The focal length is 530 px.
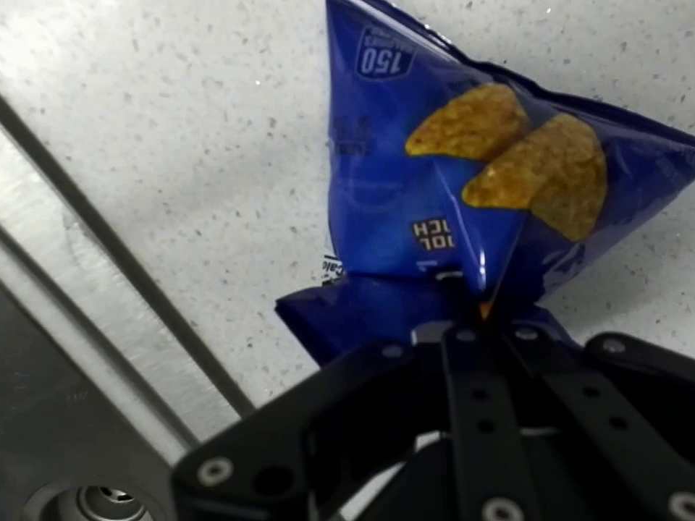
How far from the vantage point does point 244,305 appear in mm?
220

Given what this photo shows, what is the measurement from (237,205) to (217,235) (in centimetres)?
1.5

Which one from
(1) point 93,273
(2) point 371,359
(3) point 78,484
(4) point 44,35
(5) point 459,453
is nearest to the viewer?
(5) point 459,453

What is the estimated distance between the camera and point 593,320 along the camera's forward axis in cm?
23.3

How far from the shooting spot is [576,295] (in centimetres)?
22.8

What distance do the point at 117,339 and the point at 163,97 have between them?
98 millimetres

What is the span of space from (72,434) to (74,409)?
0.022 meters

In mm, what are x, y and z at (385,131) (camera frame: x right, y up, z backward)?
(11, 36, -147)

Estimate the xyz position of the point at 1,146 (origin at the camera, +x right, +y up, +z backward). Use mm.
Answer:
(-120, 40, -189)

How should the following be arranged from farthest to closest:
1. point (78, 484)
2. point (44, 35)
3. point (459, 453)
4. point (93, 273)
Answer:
point (78, 484) > point (93, 273) > point (44, 35) > point (459, 453)

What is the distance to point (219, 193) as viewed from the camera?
0.203 meters

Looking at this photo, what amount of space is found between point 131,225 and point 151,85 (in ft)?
0.174

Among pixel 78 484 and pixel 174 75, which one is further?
pixel 78 484

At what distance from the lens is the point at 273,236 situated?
0.210 meters

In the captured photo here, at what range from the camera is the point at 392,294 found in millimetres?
156

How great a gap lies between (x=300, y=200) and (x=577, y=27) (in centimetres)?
12.1

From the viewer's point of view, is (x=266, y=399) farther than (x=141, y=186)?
Yes

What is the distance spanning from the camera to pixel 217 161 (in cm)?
19.8

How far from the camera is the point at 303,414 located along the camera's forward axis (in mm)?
99

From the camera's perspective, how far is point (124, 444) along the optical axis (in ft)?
1.286

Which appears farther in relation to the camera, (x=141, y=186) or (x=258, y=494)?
(x=141, y=186)

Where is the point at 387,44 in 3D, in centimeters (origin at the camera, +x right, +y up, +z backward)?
(1.2, 6.2, -15.1)

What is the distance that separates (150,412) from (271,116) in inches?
5.41
